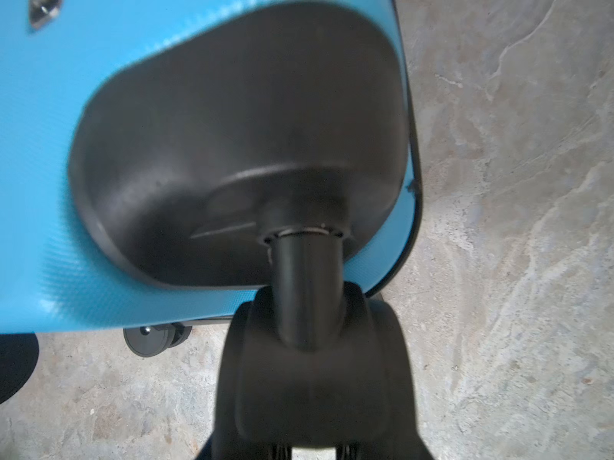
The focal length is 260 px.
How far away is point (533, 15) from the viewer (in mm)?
230

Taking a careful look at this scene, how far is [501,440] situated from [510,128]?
23.6 cm

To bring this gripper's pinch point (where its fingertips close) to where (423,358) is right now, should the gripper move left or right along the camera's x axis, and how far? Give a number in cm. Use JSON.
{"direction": "right", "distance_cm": 10.3}

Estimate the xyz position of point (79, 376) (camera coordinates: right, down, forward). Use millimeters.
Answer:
(-332, 200, 361)

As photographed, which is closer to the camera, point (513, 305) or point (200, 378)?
point (513, 305)

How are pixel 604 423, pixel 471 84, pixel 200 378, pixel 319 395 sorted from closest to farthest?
pixel 319 395 → pixel 604 423 → pixel 471 84 → pixel 200 378

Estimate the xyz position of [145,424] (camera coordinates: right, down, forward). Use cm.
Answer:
(-20.3, 23.0, 30.9)

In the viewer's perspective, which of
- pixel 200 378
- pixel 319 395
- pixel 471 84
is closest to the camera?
pixel 319 395

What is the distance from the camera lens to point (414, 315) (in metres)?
0.226

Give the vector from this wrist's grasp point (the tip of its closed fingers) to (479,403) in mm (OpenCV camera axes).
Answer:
(141, 76, 110)

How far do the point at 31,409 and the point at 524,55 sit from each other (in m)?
0.759

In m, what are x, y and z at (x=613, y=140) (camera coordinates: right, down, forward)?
(0.229, -0.062, 0.199)

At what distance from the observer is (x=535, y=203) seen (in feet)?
0.686

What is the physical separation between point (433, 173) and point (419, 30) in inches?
5.30

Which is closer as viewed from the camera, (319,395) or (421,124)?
(319,395)

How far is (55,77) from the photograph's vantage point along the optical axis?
0.215ft

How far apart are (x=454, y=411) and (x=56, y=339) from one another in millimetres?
543

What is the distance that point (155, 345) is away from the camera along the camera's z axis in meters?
0.247

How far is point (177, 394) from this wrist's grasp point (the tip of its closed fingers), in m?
0.291

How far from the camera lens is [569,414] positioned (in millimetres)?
183

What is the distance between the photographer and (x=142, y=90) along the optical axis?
5.4cm

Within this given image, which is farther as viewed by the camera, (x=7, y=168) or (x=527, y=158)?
(x=527, y=158)

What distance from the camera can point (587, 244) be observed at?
0.638 ft

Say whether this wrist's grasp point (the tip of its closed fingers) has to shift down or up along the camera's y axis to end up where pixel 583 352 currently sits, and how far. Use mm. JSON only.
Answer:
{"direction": "down", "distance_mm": 28}

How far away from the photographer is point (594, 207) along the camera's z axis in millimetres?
197

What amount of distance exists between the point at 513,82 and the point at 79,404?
0.626 m

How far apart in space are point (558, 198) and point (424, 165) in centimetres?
10.1
